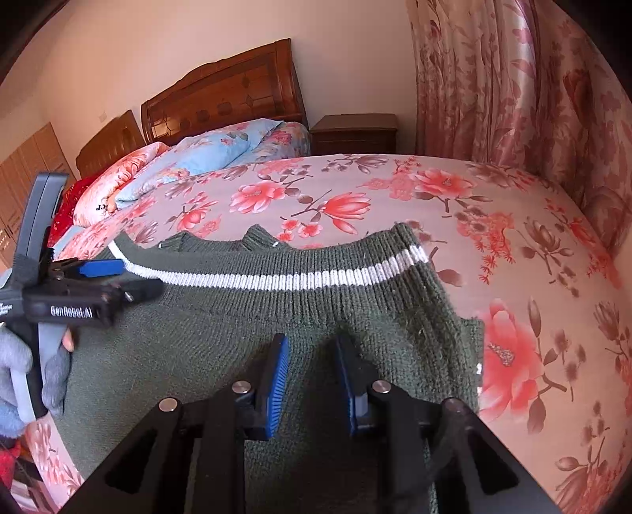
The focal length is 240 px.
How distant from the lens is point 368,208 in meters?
0.231

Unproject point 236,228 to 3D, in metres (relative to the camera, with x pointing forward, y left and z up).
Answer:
(0.252, 0.081, 0.052)

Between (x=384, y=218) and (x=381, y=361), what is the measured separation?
14.8cm

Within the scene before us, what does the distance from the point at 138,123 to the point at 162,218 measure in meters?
2.376

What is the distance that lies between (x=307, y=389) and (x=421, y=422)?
0.065 meters

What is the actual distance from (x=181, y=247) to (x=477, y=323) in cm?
25.9

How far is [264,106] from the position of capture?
1.282 m

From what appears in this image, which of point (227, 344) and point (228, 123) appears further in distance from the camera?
point (228, 123)

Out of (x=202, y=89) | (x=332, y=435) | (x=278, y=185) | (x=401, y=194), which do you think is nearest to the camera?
(x=332, y=435)

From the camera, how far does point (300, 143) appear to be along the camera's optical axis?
4.048 feet

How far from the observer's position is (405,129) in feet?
4.182

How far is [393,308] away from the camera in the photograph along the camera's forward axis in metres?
0.125

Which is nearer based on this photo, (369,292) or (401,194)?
(369,292)

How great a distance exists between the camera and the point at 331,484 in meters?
0.082

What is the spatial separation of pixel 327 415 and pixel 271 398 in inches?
1.75

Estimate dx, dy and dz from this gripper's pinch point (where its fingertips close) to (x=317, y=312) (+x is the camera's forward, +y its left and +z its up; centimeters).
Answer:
(0.7, -0.3, 1.6)

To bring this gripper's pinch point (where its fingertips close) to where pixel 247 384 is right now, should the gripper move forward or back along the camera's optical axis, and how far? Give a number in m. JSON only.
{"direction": "back", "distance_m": 0.050}

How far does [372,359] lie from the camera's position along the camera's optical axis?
0.112 meters

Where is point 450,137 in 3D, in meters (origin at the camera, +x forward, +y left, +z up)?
(0.616, -0.466, 0.464)

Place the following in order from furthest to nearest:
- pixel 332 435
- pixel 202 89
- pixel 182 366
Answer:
pixel 202 89 > pixel 182 366 > pixel 332 435

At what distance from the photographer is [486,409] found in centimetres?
9.7

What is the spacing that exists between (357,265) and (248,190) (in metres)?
0.226

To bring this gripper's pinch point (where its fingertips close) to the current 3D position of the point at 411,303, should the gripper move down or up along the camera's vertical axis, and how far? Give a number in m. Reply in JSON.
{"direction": "up", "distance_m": 0.022}

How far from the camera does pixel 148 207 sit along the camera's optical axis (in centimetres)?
37.4

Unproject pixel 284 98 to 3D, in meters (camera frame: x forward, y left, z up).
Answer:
(1.226, 0.169, 1.118)

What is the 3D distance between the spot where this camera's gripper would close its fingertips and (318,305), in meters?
0.022

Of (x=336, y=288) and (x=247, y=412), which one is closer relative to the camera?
(x=247, y=412)
